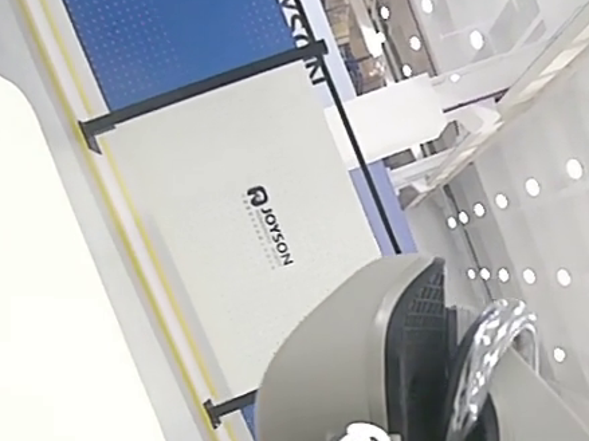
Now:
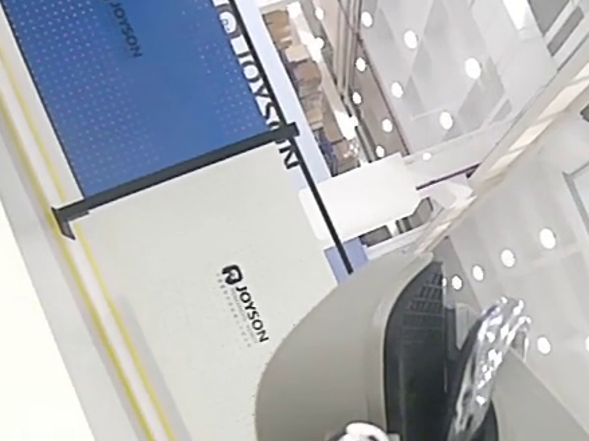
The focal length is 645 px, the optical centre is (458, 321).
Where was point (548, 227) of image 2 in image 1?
[575, 157]
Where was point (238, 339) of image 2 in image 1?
[262, 261]
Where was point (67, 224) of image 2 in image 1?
[94, 138]
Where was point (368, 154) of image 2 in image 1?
[394, 73]
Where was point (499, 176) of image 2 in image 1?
[529, 101]
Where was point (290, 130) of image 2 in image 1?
[318, 47]
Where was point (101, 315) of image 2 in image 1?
[127, 232]
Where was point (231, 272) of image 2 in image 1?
[257, 193]
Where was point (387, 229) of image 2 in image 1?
[411, 152]
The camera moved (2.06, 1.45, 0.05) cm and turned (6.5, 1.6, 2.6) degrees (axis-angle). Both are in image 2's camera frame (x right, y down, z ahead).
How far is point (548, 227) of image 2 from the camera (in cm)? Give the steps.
Match in image 1: (575, 157)
Lens distortion: small
With the camera's turn undone = (575, 157) rotated by (-6.5, -1.6, -2.6) degrees = (548, 229)
Parallax in y = 229 - 227 = 2 px, too small to triangulate
Depth ≈ 1016.3 cm
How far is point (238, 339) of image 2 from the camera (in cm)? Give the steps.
Match in image 1: (262, 261)
Lens distortion: small
With the camera's turn undone = (262, 261) rotated by (-6.5, -1.6, -2.6) degrees = (242, 344)
Parallax in y = 344 - 339 = 5 px, too small to triangulate
Depth ≈ 301.2 cm
